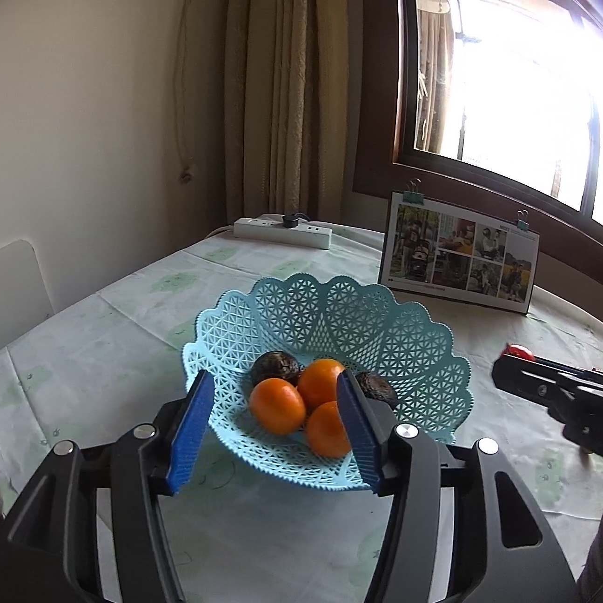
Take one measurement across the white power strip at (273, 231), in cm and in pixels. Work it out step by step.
Actual size ≈ 18.9 cm
Opposite edges: (233, 226), (331, 239)
Size in the image = √((331 - 233)² + (239 - 226)²) = 99 px
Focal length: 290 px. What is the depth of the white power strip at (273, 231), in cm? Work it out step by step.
Depth = focal length × actual size / size in the image = 290 × 18.9 / 99 = 55.4 cm
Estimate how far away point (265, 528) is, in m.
0.134
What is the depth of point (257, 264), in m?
0.436
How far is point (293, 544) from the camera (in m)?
0.125
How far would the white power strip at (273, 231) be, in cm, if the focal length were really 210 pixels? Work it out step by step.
Depth = focal length × actual size / size in the image = 210 × 18.9 / 99 = 40.1 cm
